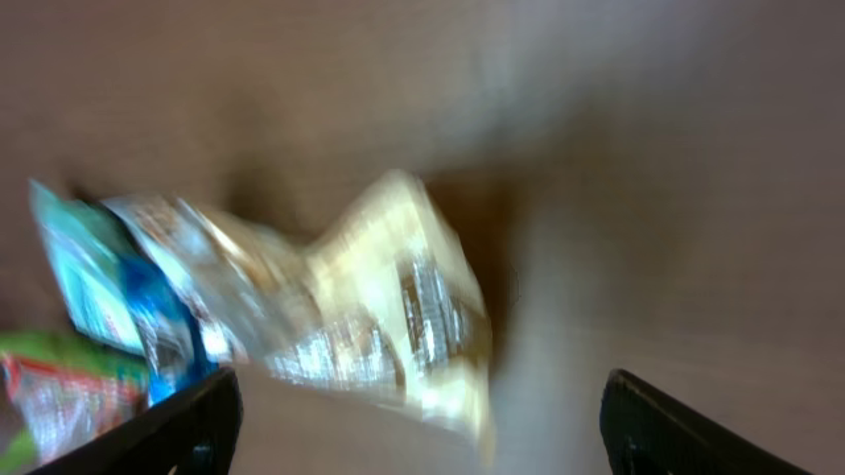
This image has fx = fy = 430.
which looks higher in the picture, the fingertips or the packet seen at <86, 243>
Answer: the packet seen at <86, 243>
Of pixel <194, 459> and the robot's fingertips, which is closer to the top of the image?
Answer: the robot's fingertips
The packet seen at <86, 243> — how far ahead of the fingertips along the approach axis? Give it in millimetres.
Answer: 181mm
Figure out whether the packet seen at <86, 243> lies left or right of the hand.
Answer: left
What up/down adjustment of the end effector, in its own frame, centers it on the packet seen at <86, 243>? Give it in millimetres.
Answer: down by 51mm
